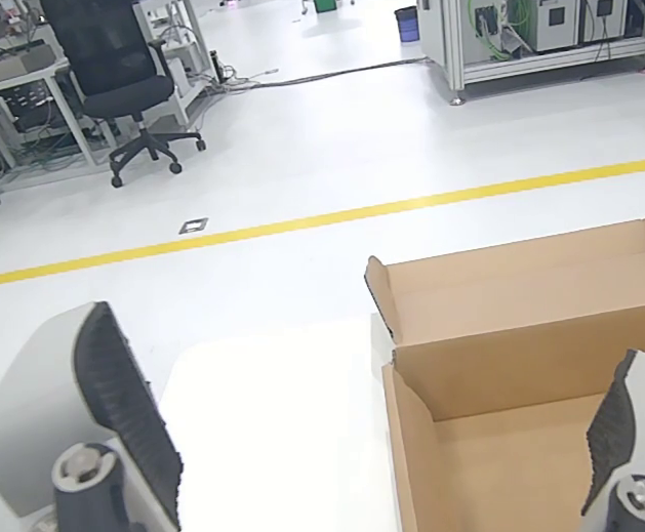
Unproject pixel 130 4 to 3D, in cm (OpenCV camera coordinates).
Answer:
(-105.6, -143.8, 292.4)

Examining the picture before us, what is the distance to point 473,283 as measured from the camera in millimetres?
481

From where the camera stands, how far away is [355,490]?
1.105 ft

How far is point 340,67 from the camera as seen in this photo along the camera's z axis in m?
4.02

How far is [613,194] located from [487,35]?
1.50 metres

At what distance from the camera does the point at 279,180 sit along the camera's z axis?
2616 millimetres

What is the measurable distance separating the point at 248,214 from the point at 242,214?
34 mm

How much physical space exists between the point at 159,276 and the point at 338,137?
1.38 m

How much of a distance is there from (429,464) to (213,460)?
0.599 ft

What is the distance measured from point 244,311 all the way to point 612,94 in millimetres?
2317

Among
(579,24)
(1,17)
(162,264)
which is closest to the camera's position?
(162,264)

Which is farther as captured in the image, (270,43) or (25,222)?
(270,43)

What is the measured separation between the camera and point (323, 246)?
199.6 cm

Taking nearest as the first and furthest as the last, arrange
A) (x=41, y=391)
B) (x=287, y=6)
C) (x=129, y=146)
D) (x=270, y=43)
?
(x=41, y=391) → (x=129, y=146) → (x=270, y=43) → (x=287, y=6)

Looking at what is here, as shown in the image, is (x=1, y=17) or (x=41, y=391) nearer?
(x=41, y=391)

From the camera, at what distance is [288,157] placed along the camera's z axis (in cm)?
283.1

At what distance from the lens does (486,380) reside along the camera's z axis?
34.2 cm

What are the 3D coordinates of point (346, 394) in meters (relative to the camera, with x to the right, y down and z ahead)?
(0.020, 0.110, 0.416)

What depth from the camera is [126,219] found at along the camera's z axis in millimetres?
2627

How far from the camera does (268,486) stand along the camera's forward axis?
1.157 feet

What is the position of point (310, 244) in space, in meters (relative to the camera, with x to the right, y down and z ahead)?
(-0.048, -0.085, 2.032)

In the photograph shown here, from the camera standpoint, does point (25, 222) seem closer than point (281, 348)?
No

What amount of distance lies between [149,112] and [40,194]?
0.89m
